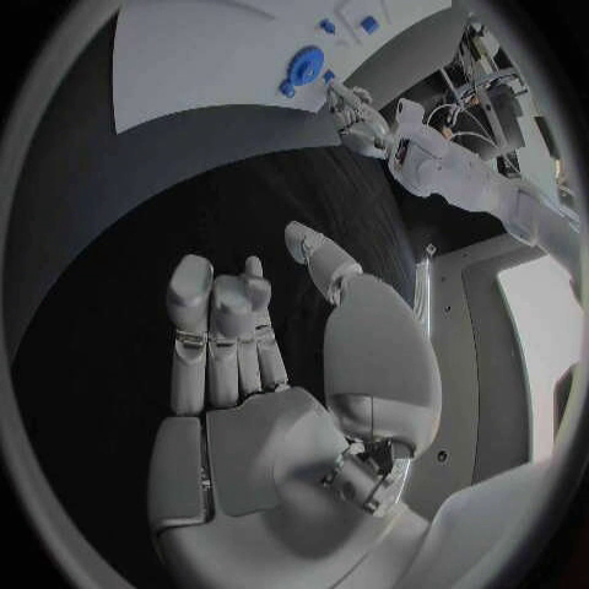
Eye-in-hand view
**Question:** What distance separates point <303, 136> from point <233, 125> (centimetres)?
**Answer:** About 28.5 cm, straight-line.

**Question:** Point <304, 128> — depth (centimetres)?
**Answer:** I'd estimate 36.3 cm.

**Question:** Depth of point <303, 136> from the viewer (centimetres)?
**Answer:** 40.8 cm, roughly.

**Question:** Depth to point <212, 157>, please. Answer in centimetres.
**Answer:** Somewhere near 24.6 cm.

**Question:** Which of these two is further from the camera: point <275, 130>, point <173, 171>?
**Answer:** It would be point <275, 130>.

